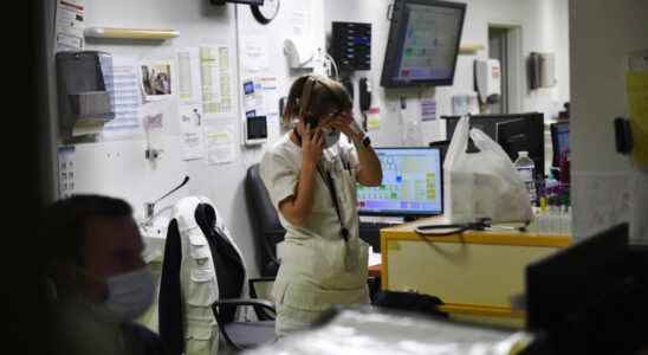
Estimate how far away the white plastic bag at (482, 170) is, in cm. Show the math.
Endpoints: (466, 115), (466, 223)
Actual span ≈ 31.7 cm
Apparent span = 223 - 115 = 108 px
Focal length ≈ 930 px
Depth = focal length * actual span / apparent span = 930 * 31.7 / 108 = 273.0 cm
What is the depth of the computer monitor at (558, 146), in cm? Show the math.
Endpoints: (556, 121), (559, 165)
Actual span ≈ 23.4 cm
Apparent span = sqrt((559 - 556)^2 + (165 - 121)^2) = 44 px
Depth = focal length * actual span / apparent span = 930 * 23.4 / 44 = 494.6 cm
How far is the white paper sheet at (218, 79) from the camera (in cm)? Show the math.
Endpoints: (215, 46), (218, 113)
Actual span ≈ 37.3 cm
Apparent span = sqrt((218 - 215)^2 + (113 - 46)^2) = 67 px
Depth = focal length * actual span / apparent span = 930 * 37.3 / 67 = 517.7 cm
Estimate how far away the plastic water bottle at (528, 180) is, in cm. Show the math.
Endpoints: (517, 153), (536, 197)
Actual span ≈ 19.9 cm
Apparent span = sqrt((536 - 517)^2 + (197 - 153)^2) = 48 px
Depth = focal length * actual span / apparent span = 930 * 19.9 / 48 = 385.6 cm
